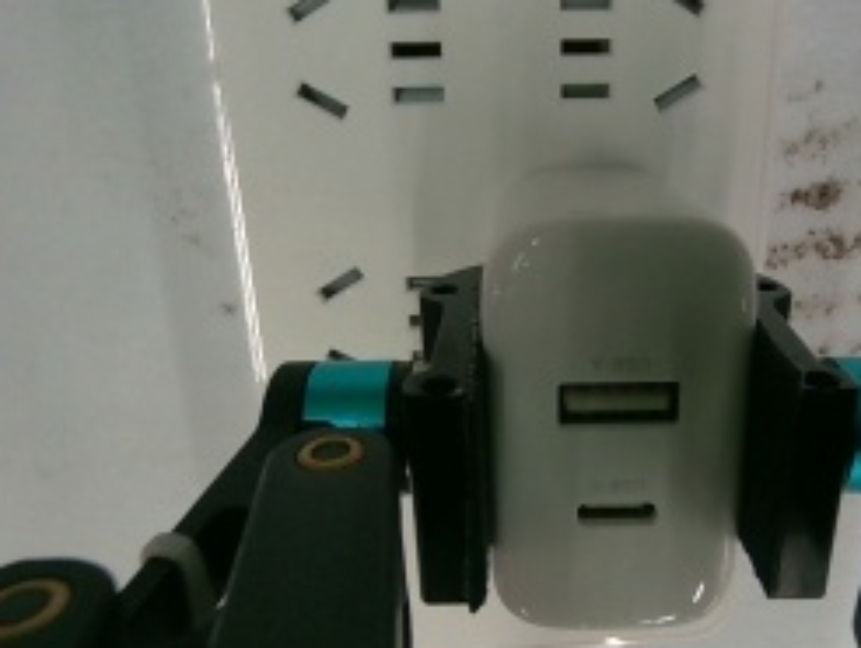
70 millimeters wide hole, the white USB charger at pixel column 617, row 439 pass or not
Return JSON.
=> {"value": true}
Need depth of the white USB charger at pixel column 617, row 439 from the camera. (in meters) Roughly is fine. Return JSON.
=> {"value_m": 0.09}
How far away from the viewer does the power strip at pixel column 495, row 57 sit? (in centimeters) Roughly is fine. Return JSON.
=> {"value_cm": 11}
